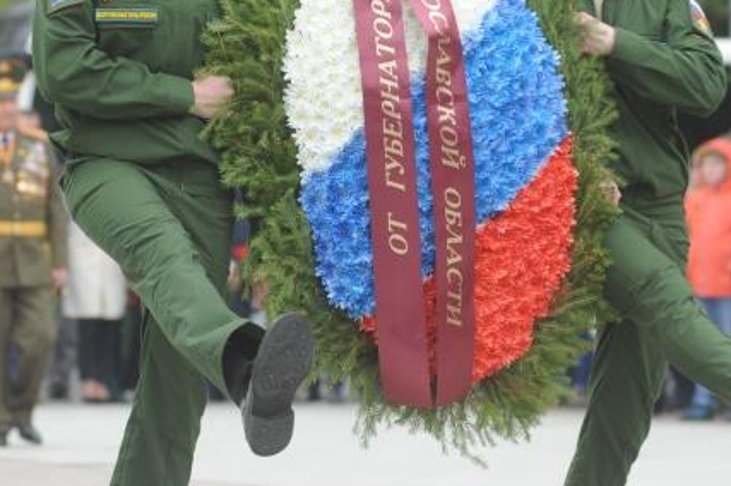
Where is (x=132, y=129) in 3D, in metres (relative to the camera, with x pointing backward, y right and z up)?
(-7.79, -0.62, 0.30)

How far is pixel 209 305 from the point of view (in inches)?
287

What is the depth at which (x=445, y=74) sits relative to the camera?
7607mm

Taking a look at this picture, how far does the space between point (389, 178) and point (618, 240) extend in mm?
763

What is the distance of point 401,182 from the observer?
7527mm

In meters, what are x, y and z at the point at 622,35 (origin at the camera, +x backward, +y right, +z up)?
(-7.91, 0.70, 0.56)

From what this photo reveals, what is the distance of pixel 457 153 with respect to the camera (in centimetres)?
760

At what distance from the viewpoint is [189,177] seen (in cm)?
784

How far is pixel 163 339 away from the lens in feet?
25.7

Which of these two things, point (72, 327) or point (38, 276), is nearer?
point (38, 276)

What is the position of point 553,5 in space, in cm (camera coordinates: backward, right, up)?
(-780, 50, 63)

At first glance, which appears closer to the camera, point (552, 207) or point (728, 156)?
point (552, 207)

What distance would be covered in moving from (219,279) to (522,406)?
89cm

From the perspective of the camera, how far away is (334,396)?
23777 mm

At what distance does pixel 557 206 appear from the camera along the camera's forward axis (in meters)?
7.74

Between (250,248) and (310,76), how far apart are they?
1.60 feet

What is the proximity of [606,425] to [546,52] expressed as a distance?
1.18 metres

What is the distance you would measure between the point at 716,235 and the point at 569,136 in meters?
12.8

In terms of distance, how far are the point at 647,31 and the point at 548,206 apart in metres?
0.75

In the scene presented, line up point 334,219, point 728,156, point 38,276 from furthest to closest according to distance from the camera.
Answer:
point 728,156
point 38,276
point 334,219

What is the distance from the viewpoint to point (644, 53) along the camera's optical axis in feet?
25.9

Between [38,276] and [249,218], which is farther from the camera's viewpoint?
[38,276]

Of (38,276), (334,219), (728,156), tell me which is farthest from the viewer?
(728,156)
